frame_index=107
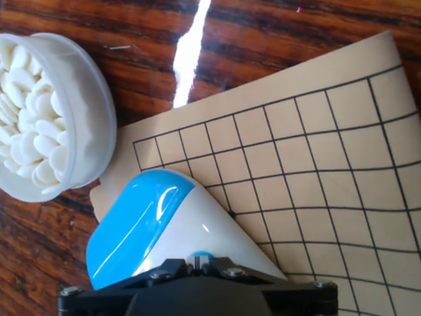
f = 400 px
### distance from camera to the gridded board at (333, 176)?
9 in.

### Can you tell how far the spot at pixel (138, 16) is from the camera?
11 in.

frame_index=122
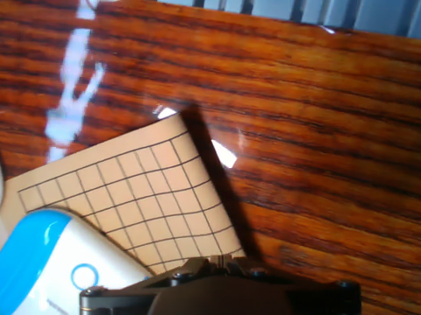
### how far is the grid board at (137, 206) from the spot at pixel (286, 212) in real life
5 in.

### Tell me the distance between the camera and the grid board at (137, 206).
14 in.

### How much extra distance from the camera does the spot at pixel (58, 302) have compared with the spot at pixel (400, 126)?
3 in.

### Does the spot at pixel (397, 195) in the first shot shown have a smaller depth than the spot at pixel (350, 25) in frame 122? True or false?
True.

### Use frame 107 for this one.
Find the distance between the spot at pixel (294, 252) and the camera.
10 in.

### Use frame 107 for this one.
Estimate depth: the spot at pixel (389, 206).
8 in.

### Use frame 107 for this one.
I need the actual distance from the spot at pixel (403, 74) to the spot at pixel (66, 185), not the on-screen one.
9 in.

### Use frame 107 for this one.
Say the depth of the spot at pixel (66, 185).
11 in.

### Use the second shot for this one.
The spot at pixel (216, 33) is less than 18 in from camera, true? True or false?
True.

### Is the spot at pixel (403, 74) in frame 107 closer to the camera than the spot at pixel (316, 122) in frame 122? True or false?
True.

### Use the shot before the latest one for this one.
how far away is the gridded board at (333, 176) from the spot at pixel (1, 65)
10 in.

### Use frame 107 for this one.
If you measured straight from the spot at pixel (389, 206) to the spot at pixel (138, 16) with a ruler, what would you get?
8 in.

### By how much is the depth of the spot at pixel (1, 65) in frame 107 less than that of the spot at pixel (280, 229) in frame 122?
2 in.

